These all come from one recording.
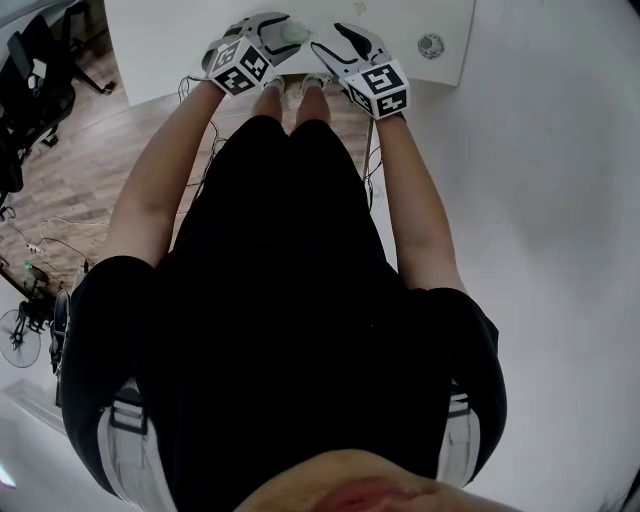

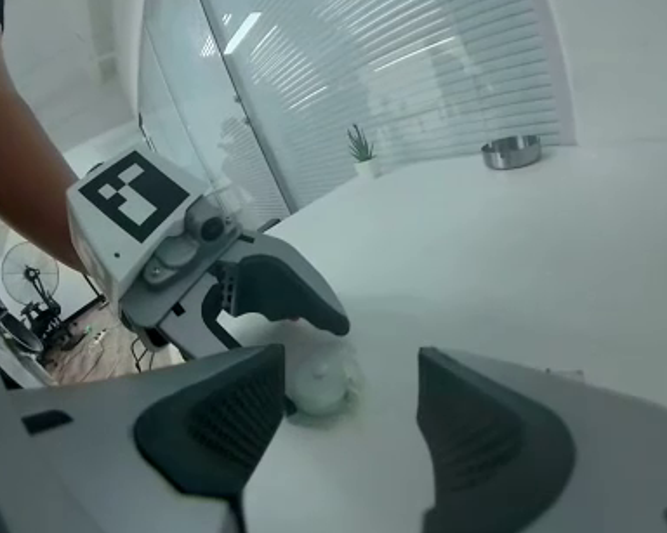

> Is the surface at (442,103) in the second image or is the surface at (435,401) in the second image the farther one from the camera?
surface at (442,103) in the second image
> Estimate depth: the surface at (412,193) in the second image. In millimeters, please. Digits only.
446
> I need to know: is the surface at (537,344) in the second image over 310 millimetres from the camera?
No.
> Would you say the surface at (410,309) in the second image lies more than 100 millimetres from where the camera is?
Yes.
